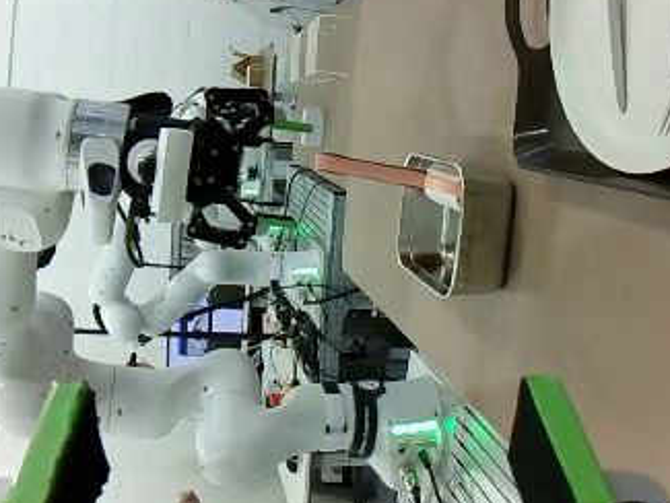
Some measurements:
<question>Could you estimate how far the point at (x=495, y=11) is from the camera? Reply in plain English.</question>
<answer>Along the camera's viewing axis, the point at (x=495, y=11) is 733 millimeters out.</answer>
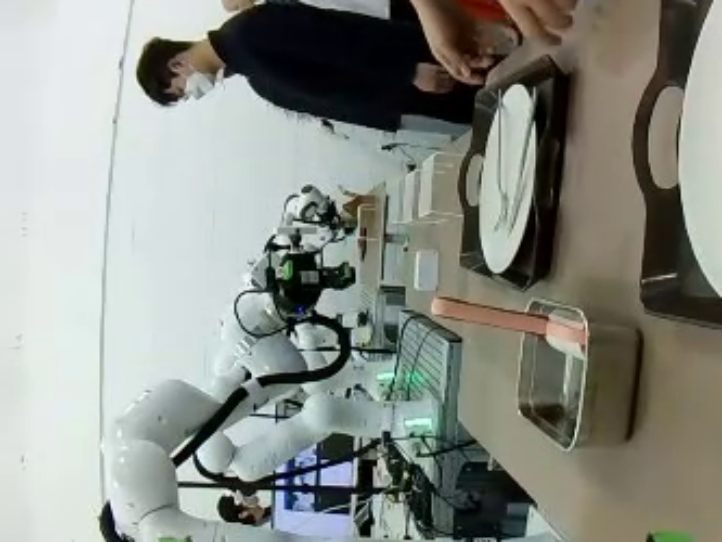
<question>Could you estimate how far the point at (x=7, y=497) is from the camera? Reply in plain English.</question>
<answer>Along the camera's viewing axis, the point at (x=7, y=497) is 4275 millimeters out.</answer>
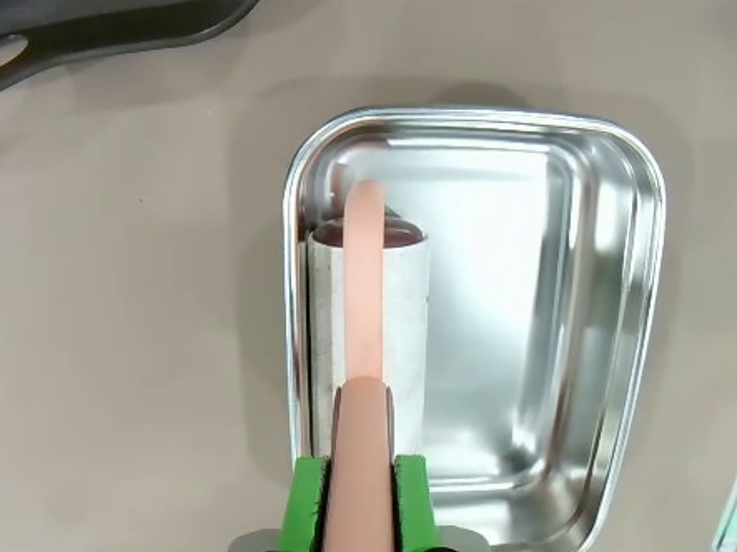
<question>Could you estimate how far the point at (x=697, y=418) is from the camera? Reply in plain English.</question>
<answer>Along the camera's viewing axis, the point at (x=697, y=418) is 278 millimeters out.</answer>
